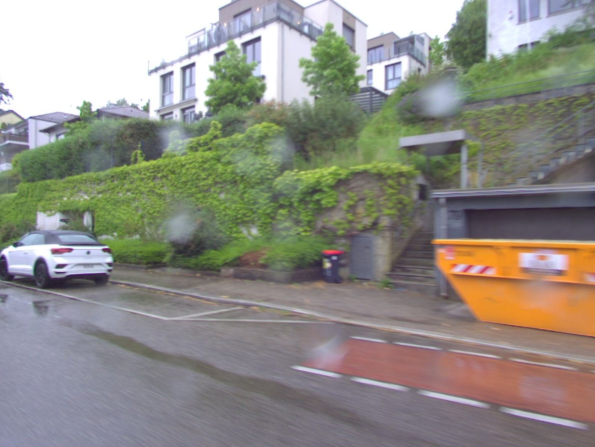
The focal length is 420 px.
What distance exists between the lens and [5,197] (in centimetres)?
2862

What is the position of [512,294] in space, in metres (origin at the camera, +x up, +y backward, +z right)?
(-1.17, -7.34, 3.65)

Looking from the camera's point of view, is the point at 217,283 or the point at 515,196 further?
the point at 217,283

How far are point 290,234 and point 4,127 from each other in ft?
220

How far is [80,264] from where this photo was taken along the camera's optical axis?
10731 millimetres

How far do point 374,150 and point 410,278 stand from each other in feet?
12.5

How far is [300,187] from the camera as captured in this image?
12919 mm

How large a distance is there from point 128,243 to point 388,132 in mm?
11186

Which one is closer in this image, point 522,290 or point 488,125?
point 522,290

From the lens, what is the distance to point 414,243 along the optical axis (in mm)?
12320

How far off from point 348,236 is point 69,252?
24.3 feet

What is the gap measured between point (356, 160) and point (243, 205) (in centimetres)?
410

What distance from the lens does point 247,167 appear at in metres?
14.0

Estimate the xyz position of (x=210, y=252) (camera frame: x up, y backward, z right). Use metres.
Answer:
(-0.85, -12.88, -2.67)

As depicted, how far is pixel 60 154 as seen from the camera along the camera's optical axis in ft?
75.8

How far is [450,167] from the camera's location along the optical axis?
15041 mm

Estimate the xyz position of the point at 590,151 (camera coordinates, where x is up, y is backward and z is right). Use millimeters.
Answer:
(2102, -12920, 8754)

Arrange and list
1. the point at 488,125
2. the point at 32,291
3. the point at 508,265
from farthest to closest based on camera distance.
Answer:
the point at 488,125 → the point at 32,291 → the point at 508,265

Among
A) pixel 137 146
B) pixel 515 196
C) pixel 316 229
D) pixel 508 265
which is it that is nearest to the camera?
pixel 508 265

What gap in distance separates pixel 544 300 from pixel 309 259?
5.63 m

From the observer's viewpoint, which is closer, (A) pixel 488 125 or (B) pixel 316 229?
(B) pixel 316 229

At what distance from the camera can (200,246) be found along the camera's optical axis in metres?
12.9

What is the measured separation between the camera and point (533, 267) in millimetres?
7159
